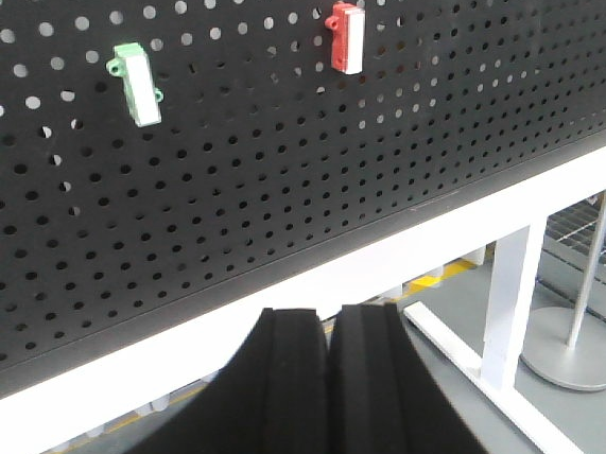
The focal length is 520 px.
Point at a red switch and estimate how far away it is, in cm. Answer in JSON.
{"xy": [347, 19], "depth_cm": 29.7}
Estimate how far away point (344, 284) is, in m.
0.401
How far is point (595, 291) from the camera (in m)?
1.417
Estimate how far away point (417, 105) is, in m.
0.378
